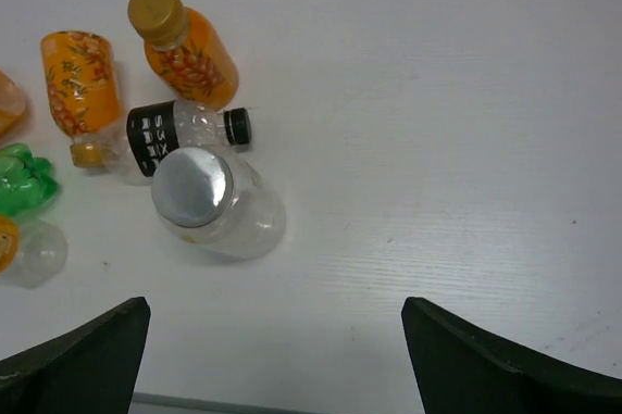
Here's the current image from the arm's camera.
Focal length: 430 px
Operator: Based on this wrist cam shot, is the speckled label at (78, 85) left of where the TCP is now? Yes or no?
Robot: Yes
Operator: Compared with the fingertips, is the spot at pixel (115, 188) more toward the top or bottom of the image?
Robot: Top
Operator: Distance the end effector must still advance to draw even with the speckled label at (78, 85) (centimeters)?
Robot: 27.1
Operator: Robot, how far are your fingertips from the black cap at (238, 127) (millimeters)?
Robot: 250
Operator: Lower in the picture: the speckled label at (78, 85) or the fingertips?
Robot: The fingertips
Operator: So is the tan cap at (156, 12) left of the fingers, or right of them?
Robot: left
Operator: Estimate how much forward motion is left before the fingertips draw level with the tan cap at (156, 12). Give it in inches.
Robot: 9.5
